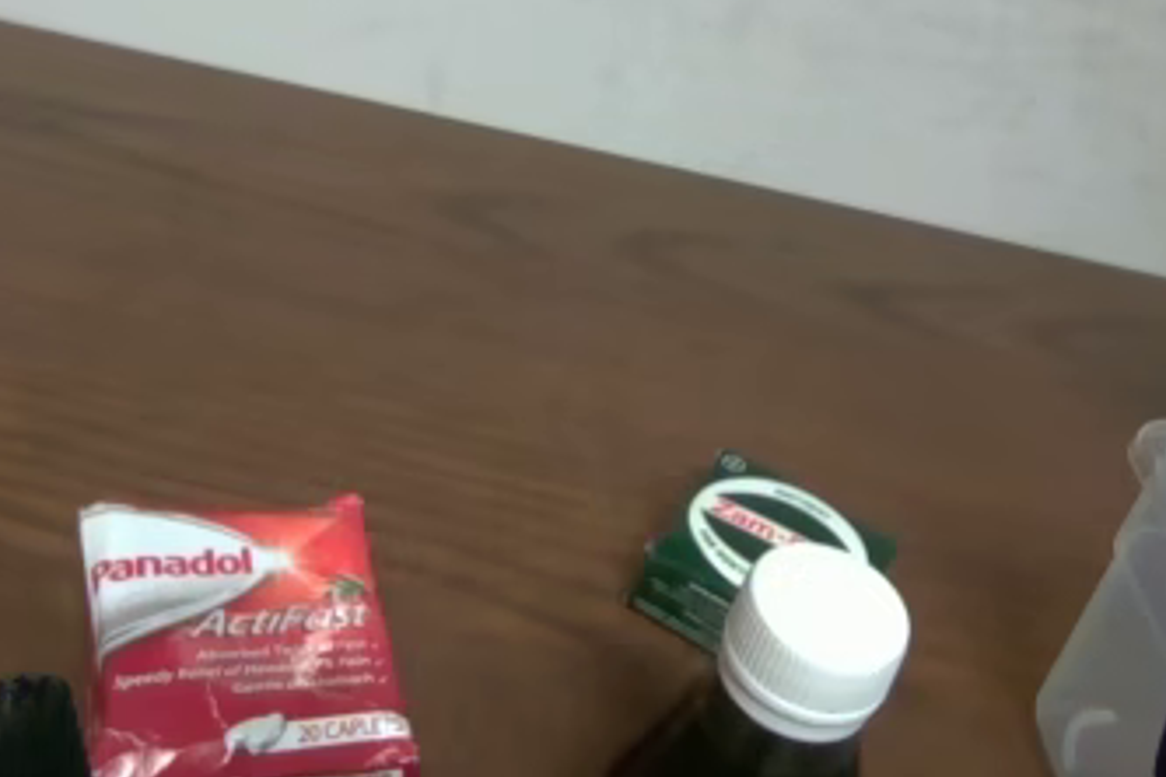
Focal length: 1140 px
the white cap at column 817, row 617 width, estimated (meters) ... 0.028
